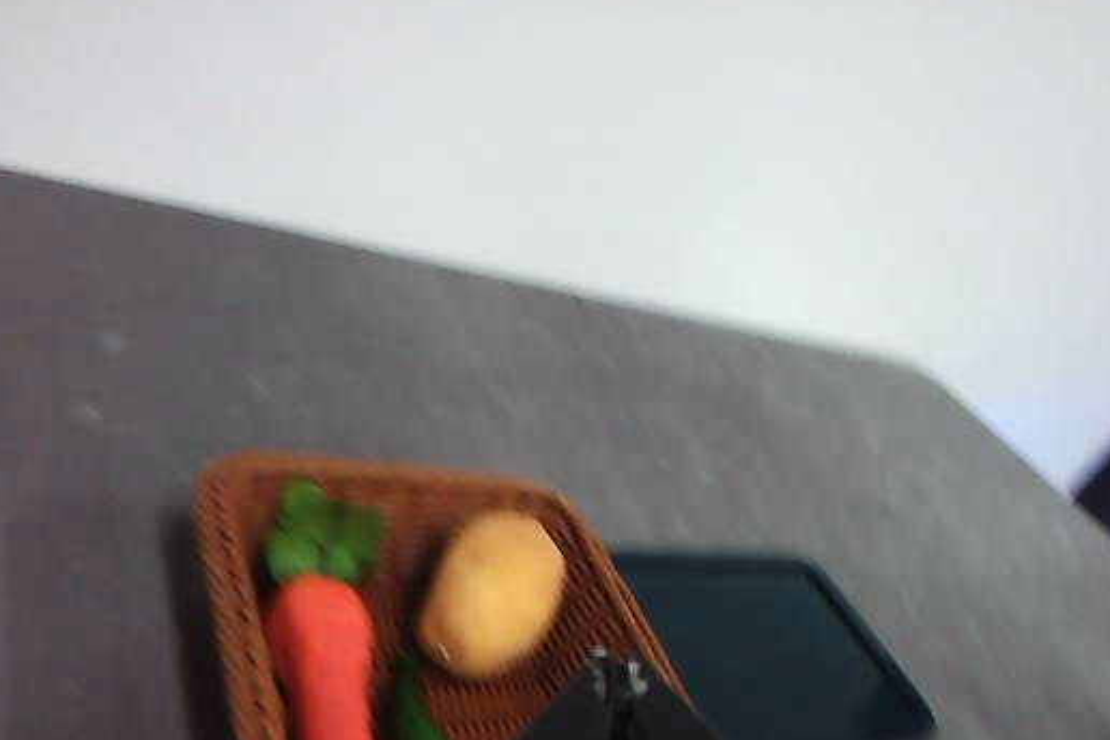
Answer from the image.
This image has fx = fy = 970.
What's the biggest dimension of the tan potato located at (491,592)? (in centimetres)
8.5 cm
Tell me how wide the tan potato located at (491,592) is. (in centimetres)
6.1 cm
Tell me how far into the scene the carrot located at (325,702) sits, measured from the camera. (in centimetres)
37.8 cm
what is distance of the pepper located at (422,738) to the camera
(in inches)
15.4 in
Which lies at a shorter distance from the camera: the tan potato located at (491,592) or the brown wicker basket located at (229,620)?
the brown wicker basket
